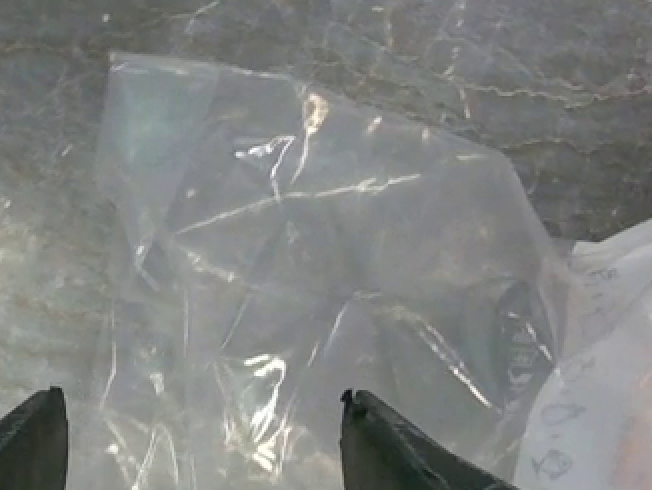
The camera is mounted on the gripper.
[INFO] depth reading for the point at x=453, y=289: 26.9 cm
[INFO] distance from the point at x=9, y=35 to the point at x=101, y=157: 5.0 cm
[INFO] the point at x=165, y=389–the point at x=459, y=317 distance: 10.4 cm
